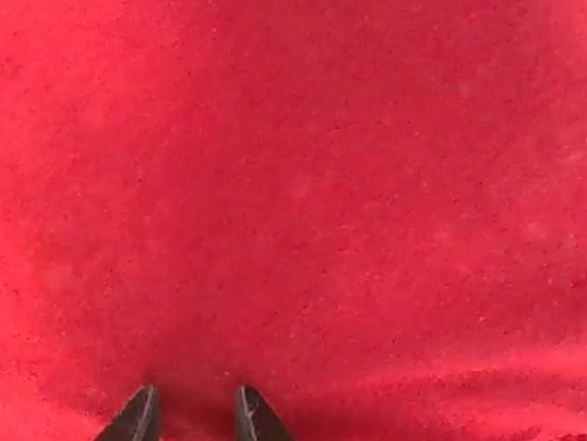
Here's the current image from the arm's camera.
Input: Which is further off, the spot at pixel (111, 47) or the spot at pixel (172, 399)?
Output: The spot at pixel (172, 399).
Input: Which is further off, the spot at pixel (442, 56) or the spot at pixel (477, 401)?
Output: The spot at pixel (477, 401).
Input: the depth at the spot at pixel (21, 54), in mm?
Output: Approx. 120 mm.
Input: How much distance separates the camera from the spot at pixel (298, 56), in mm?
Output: Approx. 118 mm.
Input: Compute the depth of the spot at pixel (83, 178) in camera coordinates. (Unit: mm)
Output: Approx. 127 mm.
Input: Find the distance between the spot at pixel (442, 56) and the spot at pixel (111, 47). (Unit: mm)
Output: Approx. 52 mm.
